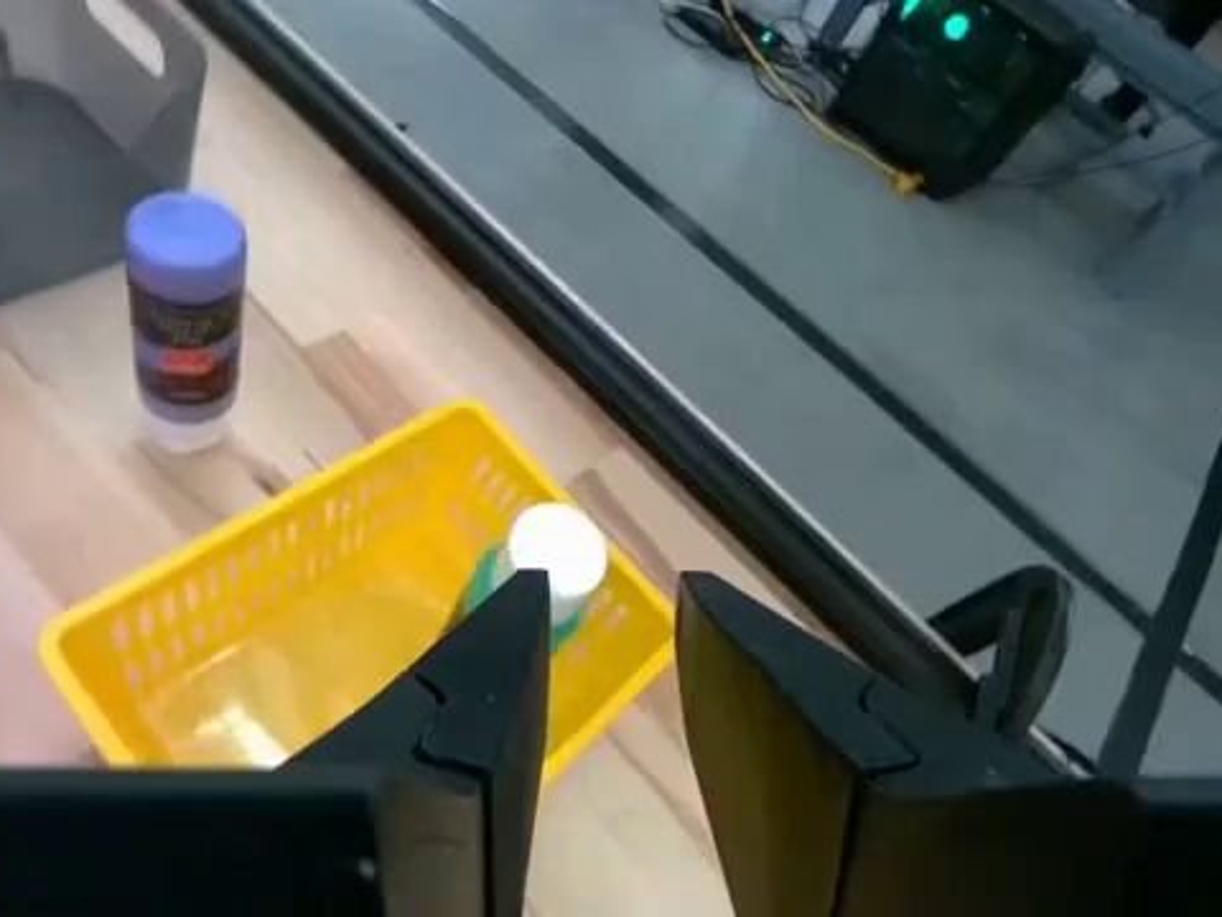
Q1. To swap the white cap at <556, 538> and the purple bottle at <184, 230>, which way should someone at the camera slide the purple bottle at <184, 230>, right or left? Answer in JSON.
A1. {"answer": "right"}

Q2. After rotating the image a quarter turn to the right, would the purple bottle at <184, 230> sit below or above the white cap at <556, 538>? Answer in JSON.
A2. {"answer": "above"}

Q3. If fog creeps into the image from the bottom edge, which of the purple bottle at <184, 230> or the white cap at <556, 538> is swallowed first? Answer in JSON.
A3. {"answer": "the white cap"}

